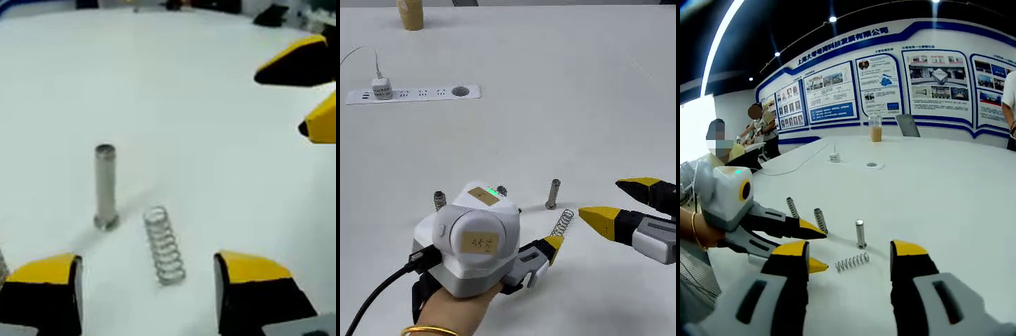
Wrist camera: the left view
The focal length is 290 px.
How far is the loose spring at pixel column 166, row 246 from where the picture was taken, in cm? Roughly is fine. About 17 cm.
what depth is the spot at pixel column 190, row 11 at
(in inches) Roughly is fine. About 54 in.
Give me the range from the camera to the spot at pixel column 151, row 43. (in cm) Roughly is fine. About 63 cm.
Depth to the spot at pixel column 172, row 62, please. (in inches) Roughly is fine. About 20 in.
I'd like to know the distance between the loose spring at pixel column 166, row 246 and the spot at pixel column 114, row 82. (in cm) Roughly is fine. About 29 cm.
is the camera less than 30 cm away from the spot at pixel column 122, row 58 No.
